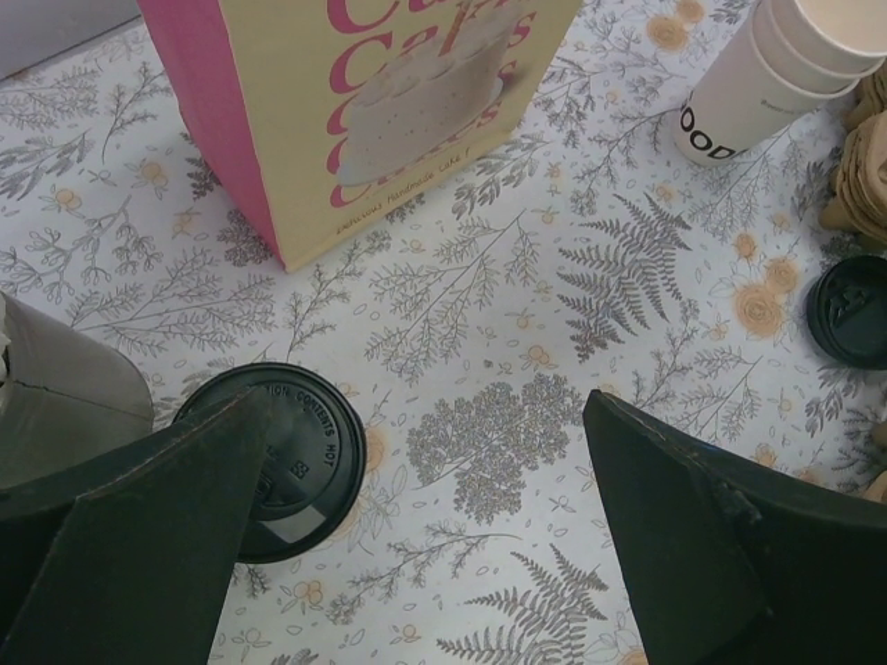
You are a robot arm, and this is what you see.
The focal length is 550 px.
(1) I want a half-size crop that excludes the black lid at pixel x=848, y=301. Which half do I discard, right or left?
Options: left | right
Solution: right
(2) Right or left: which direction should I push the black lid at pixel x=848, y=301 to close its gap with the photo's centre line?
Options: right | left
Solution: left
